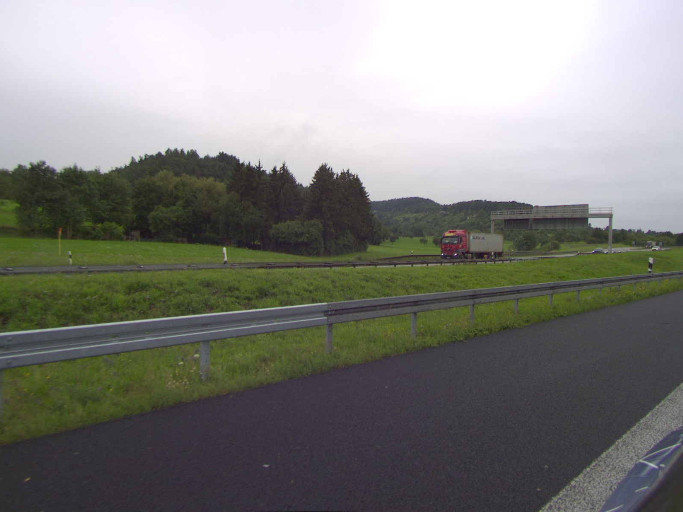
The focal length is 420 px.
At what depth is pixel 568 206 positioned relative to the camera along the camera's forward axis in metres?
77.9

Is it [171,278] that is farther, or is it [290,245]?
[290,245]

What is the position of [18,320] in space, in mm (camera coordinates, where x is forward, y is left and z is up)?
(6402, 5140, -989)

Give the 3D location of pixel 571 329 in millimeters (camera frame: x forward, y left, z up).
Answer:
(8719, -4513, -1393)

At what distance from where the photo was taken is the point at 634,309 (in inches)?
467

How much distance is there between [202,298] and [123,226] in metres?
76.2

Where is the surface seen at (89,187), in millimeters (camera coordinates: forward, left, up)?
(64222, 39839, 10471)

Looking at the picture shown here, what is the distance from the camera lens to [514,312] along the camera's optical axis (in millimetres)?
9685

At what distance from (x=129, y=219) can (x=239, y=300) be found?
2893 inches

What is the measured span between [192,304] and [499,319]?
6.36 m

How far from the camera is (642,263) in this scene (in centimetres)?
3507

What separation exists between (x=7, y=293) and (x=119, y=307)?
5.78 ft

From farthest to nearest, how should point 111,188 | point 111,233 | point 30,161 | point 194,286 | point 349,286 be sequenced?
point 111,188
point 111,233
point 30,161
point 349,286
point 194,286

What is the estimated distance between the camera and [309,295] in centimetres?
1054

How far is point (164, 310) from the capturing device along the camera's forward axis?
7.95 metres

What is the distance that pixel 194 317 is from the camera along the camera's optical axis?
8114mm

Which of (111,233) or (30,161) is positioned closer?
(30,161)

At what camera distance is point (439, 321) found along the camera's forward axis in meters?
8.78

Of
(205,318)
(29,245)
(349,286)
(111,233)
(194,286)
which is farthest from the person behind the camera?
(111,233)

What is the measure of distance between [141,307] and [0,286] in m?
2.36

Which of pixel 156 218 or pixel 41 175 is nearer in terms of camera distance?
pixel 41 175

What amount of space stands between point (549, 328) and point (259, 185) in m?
72.0

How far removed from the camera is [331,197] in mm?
76953
